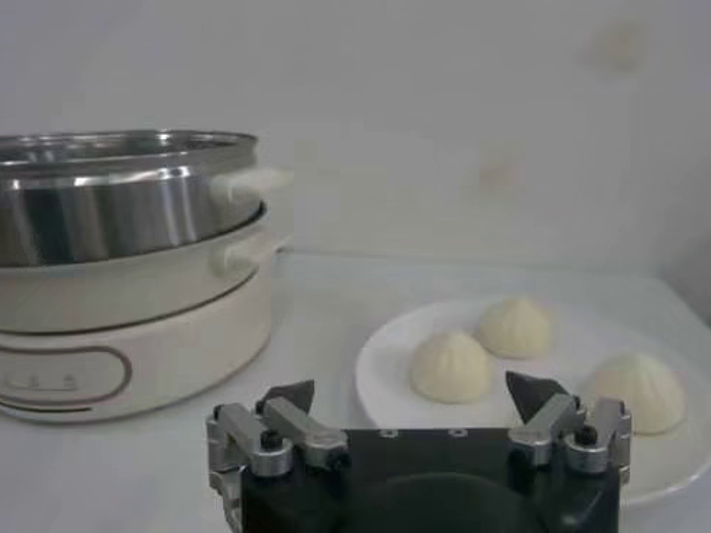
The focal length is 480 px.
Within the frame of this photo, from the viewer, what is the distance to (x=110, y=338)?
1.286 ft

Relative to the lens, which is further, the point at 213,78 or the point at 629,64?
the point at 213,78

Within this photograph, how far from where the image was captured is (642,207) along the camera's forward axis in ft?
2.21

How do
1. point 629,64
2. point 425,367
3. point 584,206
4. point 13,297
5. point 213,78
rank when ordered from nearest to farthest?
1. point 13,297
2. point 425,367
3. point 629,64
4. point 584,206
5. point 213,78

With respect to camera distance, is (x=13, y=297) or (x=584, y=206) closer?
(x=13, y=297)

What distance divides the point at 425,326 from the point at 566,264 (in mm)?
325

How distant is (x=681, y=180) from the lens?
25.53 inches

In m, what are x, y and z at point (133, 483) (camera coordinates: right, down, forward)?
(-0.163, 0.160, 0.359)

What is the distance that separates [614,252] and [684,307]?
0.463 feet

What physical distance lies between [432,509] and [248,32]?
79.0 cm

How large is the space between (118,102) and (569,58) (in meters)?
0.73

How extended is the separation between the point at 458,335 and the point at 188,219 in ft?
0.85

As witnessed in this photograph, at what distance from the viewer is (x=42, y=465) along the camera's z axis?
382mm

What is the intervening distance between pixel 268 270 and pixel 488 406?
265 millimetres

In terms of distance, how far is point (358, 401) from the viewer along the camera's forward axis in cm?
43.4

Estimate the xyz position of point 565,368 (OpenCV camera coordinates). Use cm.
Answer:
(21.2, 10.3, 46.4)

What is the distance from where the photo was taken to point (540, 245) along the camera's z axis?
0.73 meters

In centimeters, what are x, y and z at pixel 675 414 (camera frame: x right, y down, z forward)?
(25.9, 12.0, 36.3)

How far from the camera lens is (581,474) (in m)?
0.14

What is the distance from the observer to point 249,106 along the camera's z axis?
2.613 ft

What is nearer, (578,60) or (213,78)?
(578,60)

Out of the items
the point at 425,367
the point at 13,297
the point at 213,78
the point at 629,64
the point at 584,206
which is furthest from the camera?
the point at 213,78

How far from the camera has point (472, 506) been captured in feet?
0.41
